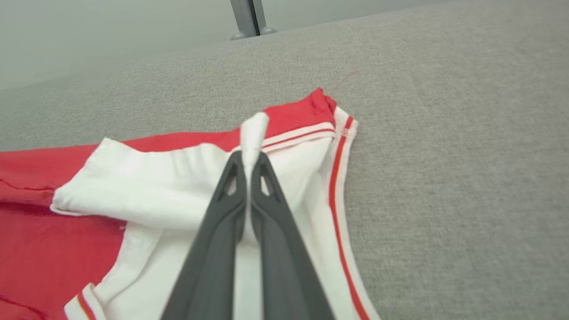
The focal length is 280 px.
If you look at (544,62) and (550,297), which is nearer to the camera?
(550,297)

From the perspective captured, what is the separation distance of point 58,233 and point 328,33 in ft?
1.007

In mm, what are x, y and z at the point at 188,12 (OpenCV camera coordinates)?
(-209, -322, 569)

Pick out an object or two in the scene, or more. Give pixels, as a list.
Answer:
- garment (161, 192)

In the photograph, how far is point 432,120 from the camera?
19.4 cm

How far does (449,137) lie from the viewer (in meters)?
0.183

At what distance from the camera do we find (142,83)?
11.50 inches

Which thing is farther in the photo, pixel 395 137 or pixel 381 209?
pixel 395 137

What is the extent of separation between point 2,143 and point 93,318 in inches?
10.63

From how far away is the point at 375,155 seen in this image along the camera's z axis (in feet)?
0.593

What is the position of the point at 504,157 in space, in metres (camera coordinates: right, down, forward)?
(0.124, -0.002, 0.170)

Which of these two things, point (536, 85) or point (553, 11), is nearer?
point (536, 85)

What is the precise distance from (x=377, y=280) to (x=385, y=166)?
0.066 metres

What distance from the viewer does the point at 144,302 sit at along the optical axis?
13.3 cm

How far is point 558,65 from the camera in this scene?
8.42 inches

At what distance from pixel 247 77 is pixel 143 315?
8.06 inches

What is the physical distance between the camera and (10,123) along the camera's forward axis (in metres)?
0.288

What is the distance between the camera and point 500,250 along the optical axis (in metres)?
0.140
